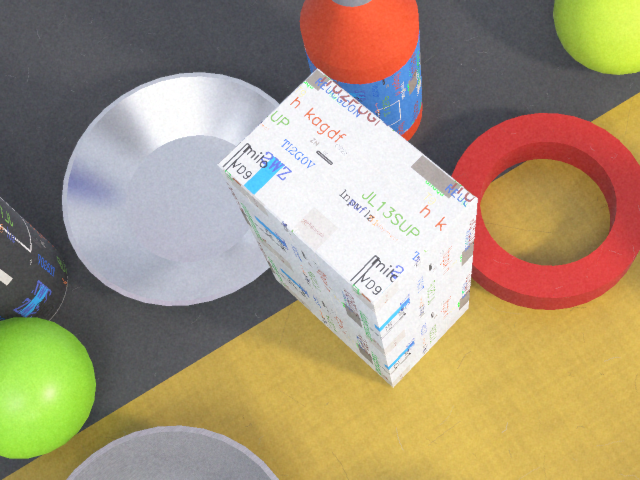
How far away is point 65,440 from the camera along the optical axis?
0.540m

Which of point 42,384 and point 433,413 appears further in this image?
point 433,413

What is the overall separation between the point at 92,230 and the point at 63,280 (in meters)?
0.034

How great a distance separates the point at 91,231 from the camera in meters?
0.597

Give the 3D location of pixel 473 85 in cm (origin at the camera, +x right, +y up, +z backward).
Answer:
(9.6, 9.7, -62.0)

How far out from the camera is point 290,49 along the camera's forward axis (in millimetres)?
645

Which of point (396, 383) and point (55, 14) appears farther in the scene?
point (55, 14)

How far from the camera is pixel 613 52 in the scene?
565 millimetres

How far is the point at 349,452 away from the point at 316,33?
229 mm

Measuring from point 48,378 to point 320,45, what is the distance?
22.4 centimetres

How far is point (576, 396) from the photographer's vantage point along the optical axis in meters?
0.547

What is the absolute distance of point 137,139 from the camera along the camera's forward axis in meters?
0.624

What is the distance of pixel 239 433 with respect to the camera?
0.562 metres

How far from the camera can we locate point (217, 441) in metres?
0.522

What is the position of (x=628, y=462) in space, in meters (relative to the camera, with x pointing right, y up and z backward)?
(0.166, -0.119, -0.532)

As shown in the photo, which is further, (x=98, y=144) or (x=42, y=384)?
(x=98, y=144)

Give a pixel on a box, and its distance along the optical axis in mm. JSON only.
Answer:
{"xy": [356, 224], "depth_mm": 417}

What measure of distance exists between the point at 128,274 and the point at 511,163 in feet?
0.779
